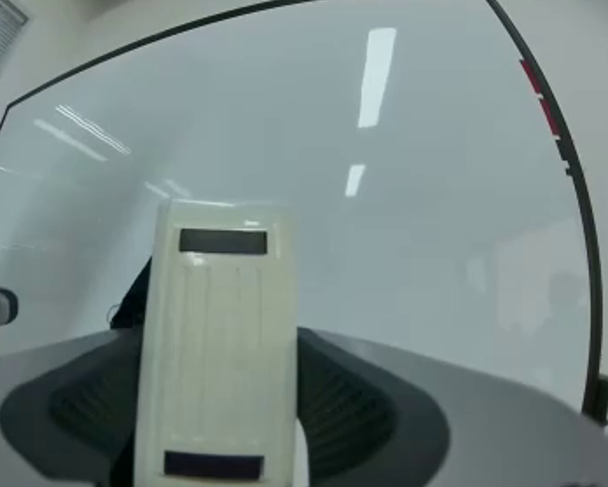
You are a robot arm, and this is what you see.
<question>Find the distance between the spot at x=103, y=349 and the camera.</question>
<answer>Measured from the camera, the spot at x=103, y=349 is 6.0 cm away.</answer>
<question>Could you estimate how much farther the spot at x=222, y=91 is from the camera than the spot at x=184, y=259?</question>
<answer>From the camera, the spot at x=222, y=91 is more distant than the spot at x=184, y=259 by 23.9 cm.</answer>
<question>please estimate depth for the spot at x=332, y=266</question>
<answer>The camera depth at the spot at x=332, y=266 is 28.7 cm.</answer>
<question>4 cm — is the spot at x=262, y=215 closer than that to the camera? Reply YES or NO.</question>
<answer>NO</answer>
<question>20 cm: is the spot at x=367, y=292 farther than that from the camera? Reply YES or NO.</question>
<answer>YES</answer>
